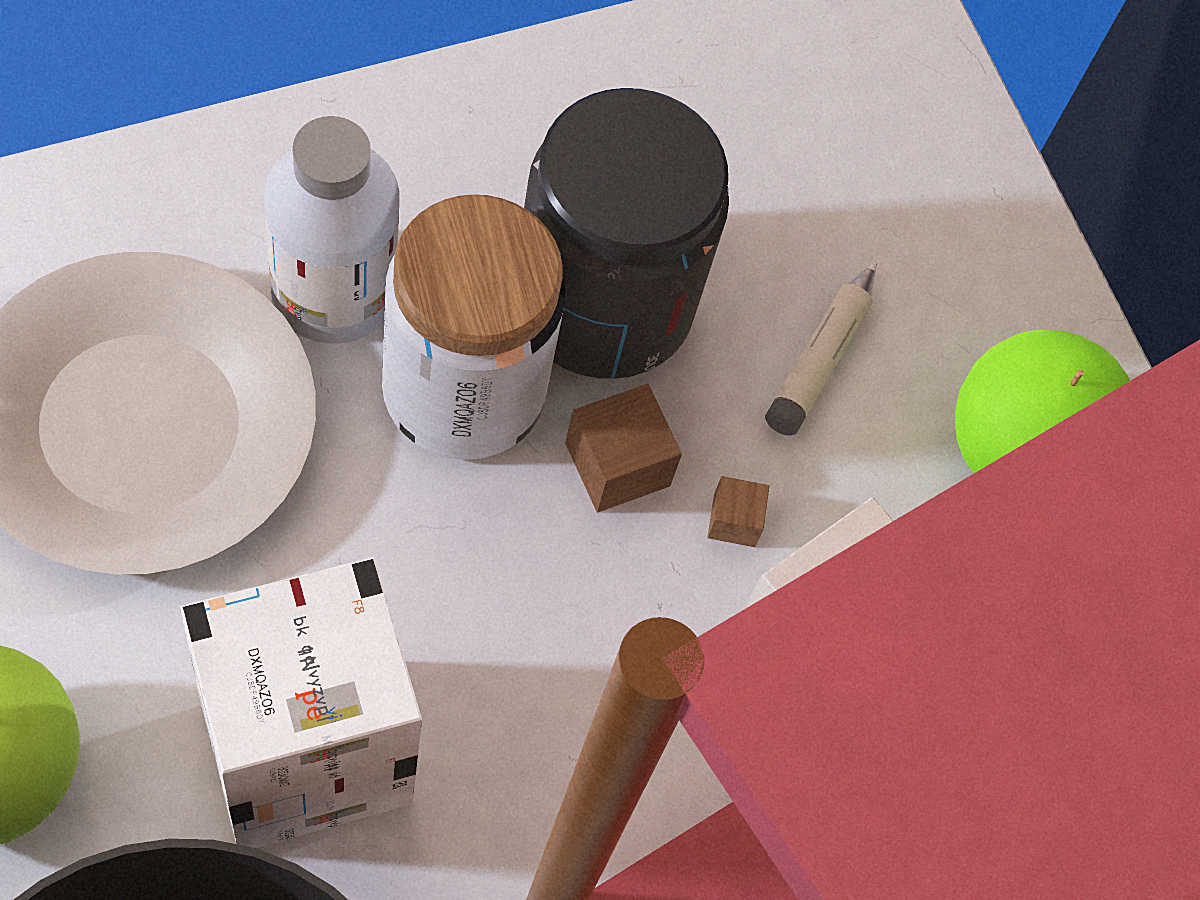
Prompt: Which of these is closer to the viewer: the jar at (629, 225) or pixel (216, 19)?
Response: the jar at (629, 225)

Prompt: Estimate depth: the marker at (821, 354).
Response: 90.2 centimetres

Prompt: How far does the cube at (738, 511) lie from the point of view of this shot?
Response: 86.2 centimetres

Prompt: Find the real distance, not the image one, between pixel (1148, 331) and the plate at (147, 412).
Response: 66.9 centimetres

